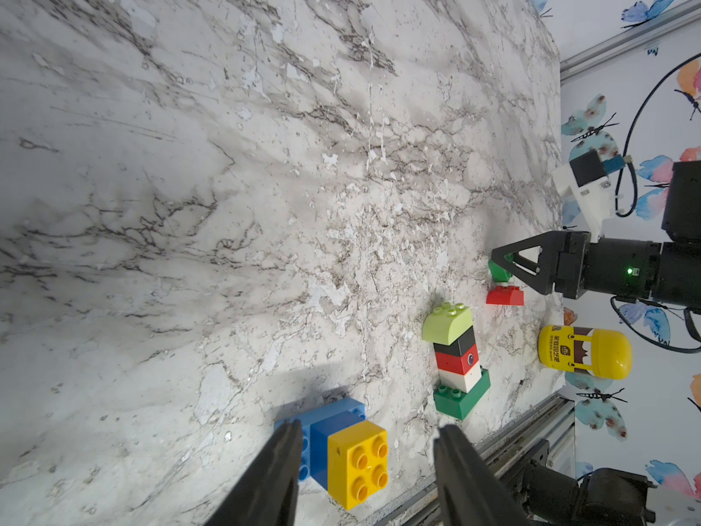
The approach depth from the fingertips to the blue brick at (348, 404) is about 9.1cm.
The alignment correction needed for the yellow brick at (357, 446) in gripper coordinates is 0.4cm to the left and 7.0cm down.
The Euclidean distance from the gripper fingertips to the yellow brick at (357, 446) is 8.2cm.
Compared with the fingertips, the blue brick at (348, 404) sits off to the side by 1.2cm to the left.
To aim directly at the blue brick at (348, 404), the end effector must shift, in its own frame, down.
